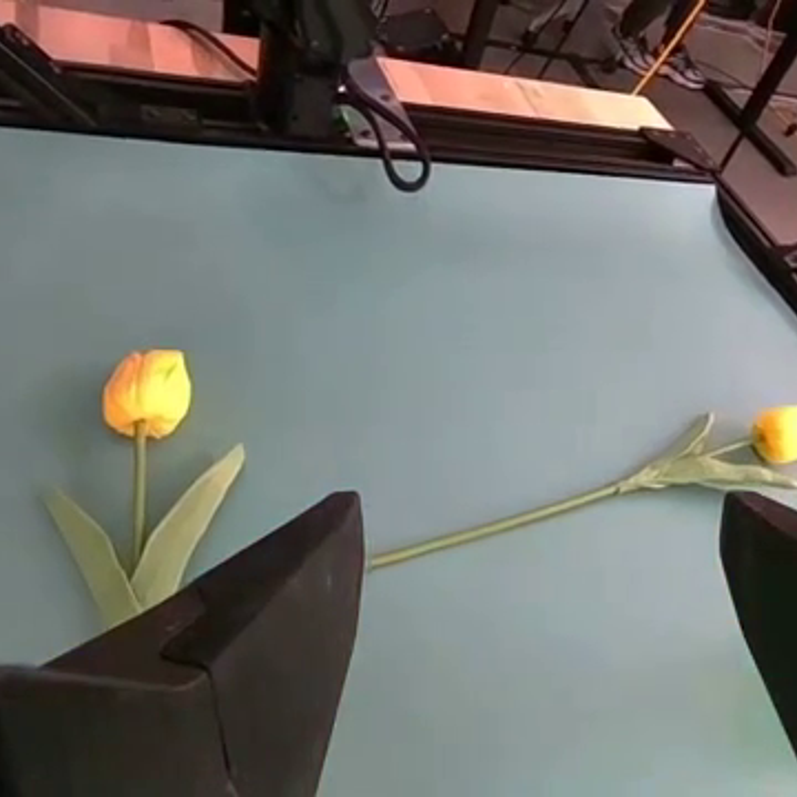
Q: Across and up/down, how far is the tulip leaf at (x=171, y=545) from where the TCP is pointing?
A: 133 mm to the left, 93 mm down.
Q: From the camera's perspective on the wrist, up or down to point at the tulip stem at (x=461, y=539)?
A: Down.
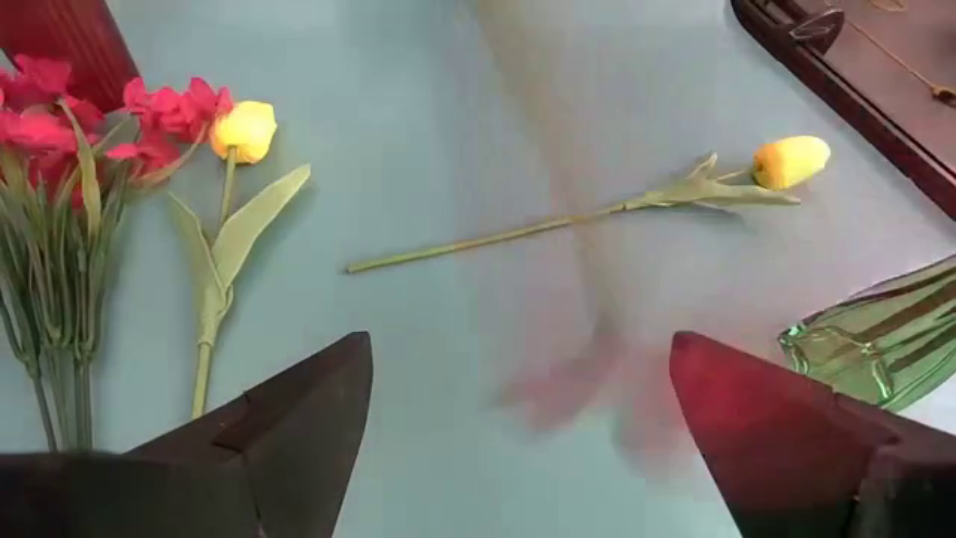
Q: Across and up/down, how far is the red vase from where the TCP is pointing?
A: 251 mm to the left, 85 mm up.
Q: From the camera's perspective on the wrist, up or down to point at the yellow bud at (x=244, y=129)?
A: Up.
